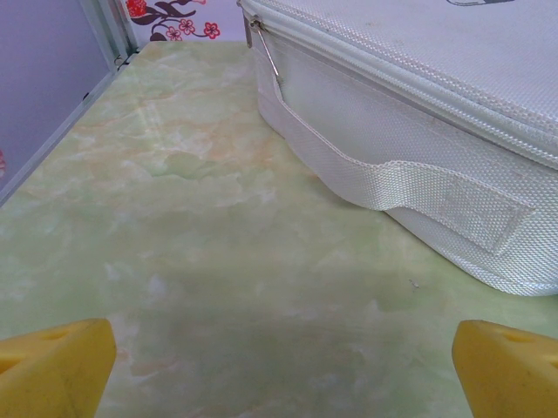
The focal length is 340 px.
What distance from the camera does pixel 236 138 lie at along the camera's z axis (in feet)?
0.878

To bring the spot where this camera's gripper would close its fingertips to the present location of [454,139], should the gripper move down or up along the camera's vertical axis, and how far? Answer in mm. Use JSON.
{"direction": "up", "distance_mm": 59}

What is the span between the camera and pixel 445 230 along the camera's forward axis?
180 mm

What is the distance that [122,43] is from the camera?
0.419 meters

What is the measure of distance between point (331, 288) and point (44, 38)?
14.54 inches

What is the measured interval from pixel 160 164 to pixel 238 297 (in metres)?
0.127

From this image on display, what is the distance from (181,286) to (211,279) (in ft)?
0.053

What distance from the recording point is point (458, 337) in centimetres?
9.3

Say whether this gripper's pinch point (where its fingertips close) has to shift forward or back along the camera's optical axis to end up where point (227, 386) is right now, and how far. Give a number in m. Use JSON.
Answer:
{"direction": "forward", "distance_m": 0.055}

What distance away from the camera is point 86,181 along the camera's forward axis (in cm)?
24.4

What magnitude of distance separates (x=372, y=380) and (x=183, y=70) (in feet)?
1.065

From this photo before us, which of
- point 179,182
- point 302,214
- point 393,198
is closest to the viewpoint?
point 393,198

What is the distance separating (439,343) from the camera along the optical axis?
157mm

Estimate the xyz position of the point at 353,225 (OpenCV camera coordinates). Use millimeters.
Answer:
(45, 10, 205)

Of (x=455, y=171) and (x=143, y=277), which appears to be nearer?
(x=455, y=171)

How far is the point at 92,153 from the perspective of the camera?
0.266 m

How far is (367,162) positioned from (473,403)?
0.424 feet

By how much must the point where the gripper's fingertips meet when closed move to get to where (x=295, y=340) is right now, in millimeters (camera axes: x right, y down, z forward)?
(7, 33, 67)

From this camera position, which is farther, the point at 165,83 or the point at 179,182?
the point at 165,83

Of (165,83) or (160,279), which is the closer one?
(160,279)

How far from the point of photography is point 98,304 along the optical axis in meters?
0.180

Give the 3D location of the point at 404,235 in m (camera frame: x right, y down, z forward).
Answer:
(0.073, 0.016, 0.199)

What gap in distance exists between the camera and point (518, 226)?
0.140 meters

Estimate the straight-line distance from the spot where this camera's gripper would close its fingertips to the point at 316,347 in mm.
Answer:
75

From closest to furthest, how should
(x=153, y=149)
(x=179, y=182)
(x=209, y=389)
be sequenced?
1. (x=209, y=389)
2. (x=179, y=182)
3. (x=153, y=149)

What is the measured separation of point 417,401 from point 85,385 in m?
0.127

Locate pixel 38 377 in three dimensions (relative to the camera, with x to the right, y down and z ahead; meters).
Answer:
(-0.047, 0.033, 0.066)
